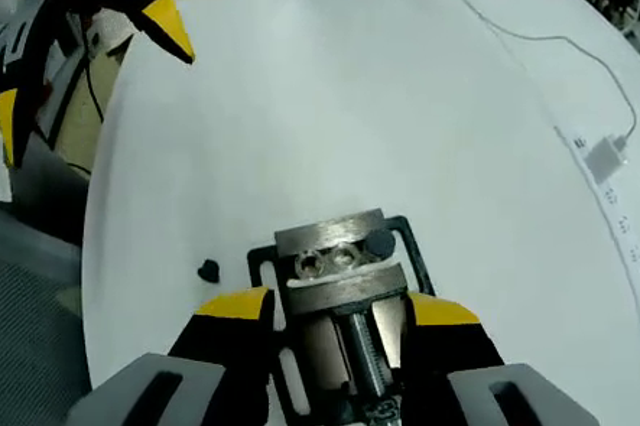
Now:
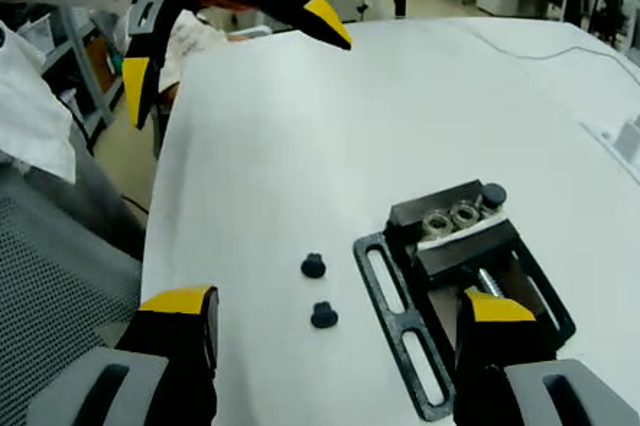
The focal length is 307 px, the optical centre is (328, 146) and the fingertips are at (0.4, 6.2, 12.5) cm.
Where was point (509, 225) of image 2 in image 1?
[396, 272]
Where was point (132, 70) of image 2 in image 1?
[3, 102]
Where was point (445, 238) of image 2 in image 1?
[318, 280]
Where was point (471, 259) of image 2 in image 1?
[343, 304]
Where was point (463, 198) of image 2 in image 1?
[351, 234]
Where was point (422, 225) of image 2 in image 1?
[298, 261]
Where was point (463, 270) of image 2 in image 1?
[333, 313]
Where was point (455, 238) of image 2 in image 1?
[328, 282]
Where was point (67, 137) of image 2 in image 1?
out of view
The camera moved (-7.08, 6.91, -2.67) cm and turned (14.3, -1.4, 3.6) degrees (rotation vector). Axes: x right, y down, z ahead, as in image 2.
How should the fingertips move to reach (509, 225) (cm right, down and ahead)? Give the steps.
Same point in image 1: (396, 272)
Lens distortion: significant, but it mostly cancels in the depth
With the camera's turn undone = (396, 272) rotated by (-14.3, 1.4, -3.6) degrees = (427, 369)
Shift in y = 369 - 225 = 144 px
Pixels from centre = 369 - 146 = 223 px
Depth = (focal length · move down - pixels from centre · move ahead) / shift = (307 · 6.91 - 223 · (-2.67)) / 144 = (2121.37 - (-595.41)) / 144 = 2716.78 / 144 = 18.9 cm
Right of the camera ≈ 13.0 cm
Down from the camera ≈ 5.7 cm
Offset = (right, down, depth) - fingertips = (13.0, 5.7, 18.9) - (0.4, 6.2, 12.5) = (12.6, -0.5, 6.4) cm
Between the fingers? no
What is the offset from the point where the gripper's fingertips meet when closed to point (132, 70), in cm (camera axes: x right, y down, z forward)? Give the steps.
Same point in image 1: (3, 102)
Lens distortion: significant, but it mostly cancels in the depth
With the camera's turn undone = (3, 102) rotated by (-14.3, 1.4, -3.6) degrees = (18, 199)
Shift in y = 199 - 70 = 129 px
Pixels from centre = 199 - 146 = 53 px
Depth = (focal length · move down - pixels from centre · move ahead) / shift = (307 · 6.91 - 53 · (-2.67)) / 129 = (2121.37 - (-141.51)) / 129 = 2262.88 / 129 = 17.5 cm
Right of the camera ≈ -13.5 cm
Down from the camera ≈ -5.3 cm
Offset = (right, down, depth) - fingertips = (-13.5, -5.3, 17.5) - (0.4, 6.2, 12.5) = (-13.9, -11.5, 5.0) cm
Between the fingers? no
